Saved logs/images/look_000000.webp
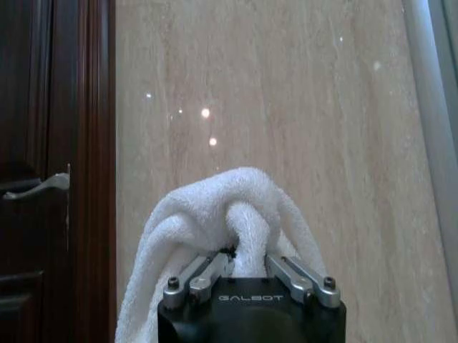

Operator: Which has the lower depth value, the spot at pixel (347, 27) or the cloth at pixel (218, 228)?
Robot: Should be the cloth at pixel (218, 228).
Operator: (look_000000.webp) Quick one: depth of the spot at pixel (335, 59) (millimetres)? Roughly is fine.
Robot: Around 363 mm.
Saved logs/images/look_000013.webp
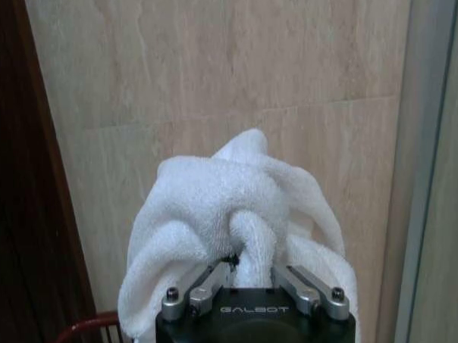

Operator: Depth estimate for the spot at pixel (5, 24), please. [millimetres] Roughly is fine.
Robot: Depth: 286 mm.
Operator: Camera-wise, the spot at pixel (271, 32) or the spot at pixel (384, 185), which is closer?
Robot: It looks like the spot at pixel (271, 32) is nearer.
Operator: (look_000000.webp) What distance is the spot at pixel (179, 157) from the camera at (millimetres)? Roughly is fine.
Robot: The camera is 351 mm from the spot at pixel (179, 157).
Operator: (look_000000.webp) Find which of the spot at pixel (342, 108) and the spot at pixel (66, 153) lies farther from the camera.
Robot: The spot at pixel (66, 153) is the more distant one.
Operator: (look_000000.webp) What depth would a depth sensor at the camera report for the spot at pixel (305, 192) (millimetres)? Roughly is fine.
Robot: Roughly 340 mm from the viewpoint.
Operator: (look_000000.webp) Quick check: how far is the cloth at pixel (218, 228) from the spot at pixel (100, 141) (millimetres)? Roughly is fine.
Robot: approx 254 mm
